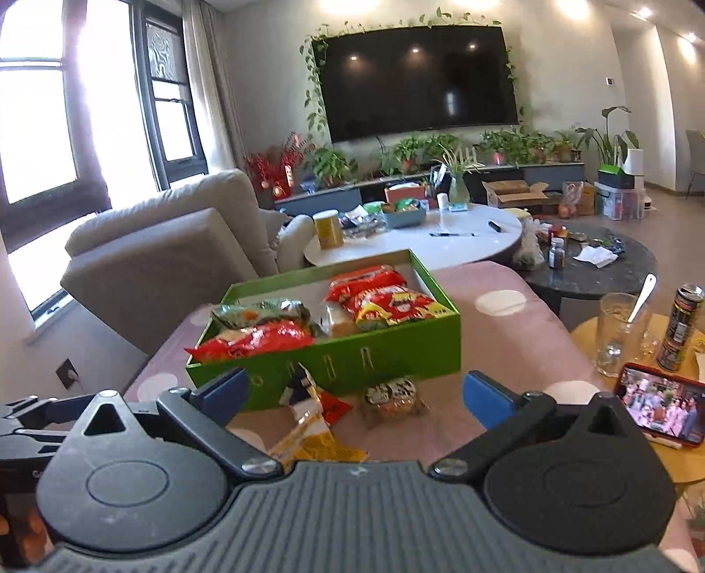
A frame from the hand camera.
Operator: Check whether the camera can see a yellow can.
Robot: yes
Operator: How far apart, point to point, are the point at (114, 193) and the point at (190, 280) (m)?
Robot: 1.16 metres
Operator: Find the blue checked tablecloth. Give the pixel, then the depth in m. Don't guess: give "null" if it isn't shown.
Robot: null
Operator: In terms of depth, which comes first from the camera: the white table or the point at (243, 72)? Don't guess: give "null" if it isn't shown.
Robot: the white table
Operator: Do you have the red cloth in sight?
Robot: no
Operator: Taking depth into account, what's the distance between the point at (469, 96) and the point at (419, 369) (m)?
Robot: 2.58 metres
